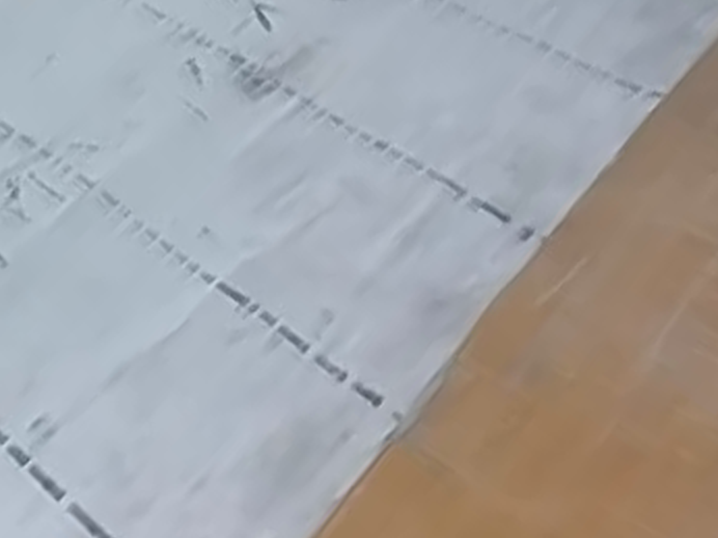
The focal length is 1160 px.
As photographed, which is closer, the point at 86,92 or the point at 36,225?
the point at 36,225

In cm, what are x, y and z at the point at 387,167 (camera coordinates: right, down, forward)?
(1.6, -5.7, 64.9)

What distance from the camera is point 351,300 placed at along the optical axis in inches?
22.73

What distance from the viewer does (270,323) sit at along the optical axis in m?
0.574

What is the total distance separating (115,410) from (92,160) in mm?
179

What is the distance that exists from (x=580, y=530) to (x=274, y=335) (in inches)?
7.30

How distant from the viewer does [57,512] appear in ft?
1.703

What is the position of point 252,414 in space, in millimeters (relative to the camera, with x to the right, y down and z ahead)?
(-49, 66, 539)

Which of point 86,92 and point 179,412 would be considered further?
point 86,92

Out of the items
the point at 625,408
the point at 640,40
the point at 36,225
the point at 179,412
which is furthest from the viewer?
the point at 640,40

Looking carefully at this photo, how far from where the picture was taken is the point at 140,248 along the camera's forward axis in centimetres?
62.1

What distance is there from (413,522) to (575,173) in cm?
23.5

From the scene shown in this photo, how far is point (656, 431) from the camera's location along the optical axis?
479mm

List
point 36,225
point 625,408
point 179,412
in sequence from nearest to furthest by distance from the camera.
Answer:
point 625,408, point 179,412, point 36,225

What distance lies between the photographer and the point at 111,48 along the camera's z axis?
747 millimetres

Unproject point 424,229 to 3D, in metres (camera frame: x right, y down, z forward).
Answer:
(0.034, -0.021, 0.599)

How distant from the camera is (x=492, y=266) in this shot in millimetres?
574

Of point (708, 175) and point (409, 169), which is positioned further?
point (409, 169)

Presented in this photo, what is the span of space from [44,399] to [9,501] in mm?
54

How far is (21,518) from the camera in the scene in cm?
52.0

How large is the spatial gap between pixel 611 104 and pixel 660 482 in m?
0.273

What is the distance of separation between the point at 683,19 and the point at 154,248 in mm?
368

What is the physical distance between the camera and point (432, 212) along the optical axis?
1.999 feet
